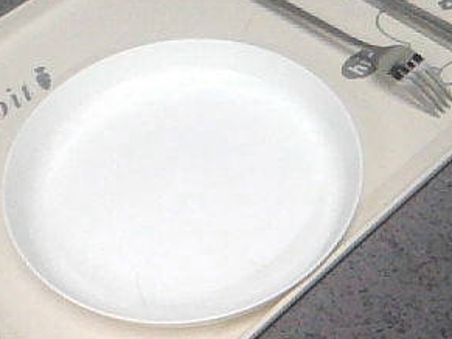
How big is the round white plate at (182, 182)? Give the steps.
True size ≈ 18.1 cm
Opposite edges: (5, 182), (361, 182)
Size in pixels = 361 - 5 = 356 px
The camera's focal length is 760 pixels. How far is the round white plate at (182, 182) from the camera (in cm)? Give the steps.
Distance from the camera = focal length × true size / size in pixels = 760 × 18.1 / 356 = 38.6 cm
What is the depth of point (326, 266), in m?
0.366
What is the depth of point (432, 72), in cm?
43.5
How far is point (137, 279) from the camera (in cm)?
37.2
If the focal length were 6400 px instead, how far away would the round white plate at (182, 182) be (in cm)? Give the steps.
Distance from the camera = focal length × true size / size in pixels = 6400 × 18.1 / 356 = 325.4 cm
